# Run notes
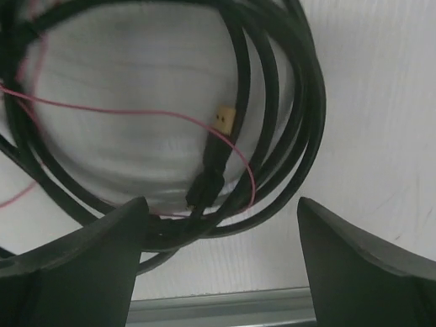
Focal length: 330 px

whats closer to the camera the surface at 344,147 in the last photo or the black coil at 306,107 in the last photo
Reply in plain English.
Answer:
Depth-wise, of the surface at 344,147 in the last photo and the black coil at 306,107 in the last photo, the nearer is the black coil at 306,107 in the last photo.
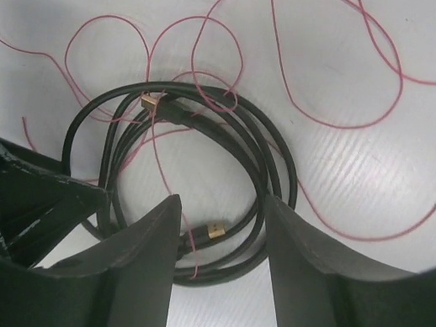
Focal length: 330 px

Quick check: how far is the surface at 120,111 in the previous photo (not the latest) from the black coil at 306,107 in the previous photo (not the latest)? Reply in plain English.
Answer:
The actual distance between the surface at 120,111 in the previous photo (not the latest) and the black coil at 306,107 in the previous photo (not the latest) is close to 8.6 cm.
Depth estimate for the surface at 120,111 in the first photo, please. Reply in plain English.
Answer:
Measured from the camera, the surface at 120,111 in the first photo is 15.6 cm away.
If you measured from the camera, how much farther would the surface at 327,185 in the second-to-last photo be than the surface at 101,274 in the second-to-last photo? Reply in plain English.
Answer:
The distance from the camera to the surface at 327,185 in the second-to-last photo exceeds that to the surface at 101,274 in the second-to-last photo by 8.4 cm.
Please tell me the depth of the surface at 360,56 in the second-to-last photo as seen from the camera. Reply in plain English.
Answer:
The surface at 360,56 in the second-to-last photo lies at roughly 14.4 cm from the camera.
